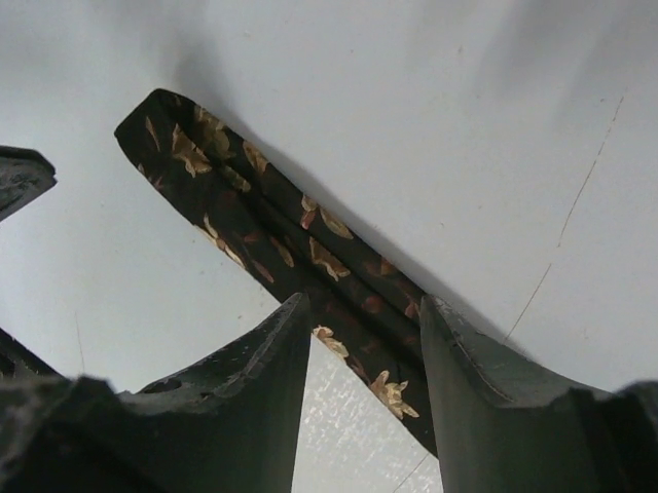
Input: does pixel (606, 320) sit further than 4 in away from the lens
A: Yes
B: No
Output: A: Yes
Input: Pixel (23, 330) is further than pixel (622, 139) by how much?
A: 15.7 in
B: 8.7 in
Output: B: 8.7 in
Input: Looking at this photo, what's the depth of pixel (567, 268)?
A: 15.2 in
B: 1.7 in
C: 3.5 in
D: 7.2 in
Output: D: 7.2 in
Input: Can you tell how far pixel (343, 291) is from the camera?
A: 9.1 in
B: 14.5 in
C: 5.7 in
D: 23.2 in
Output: A: 9.1 in
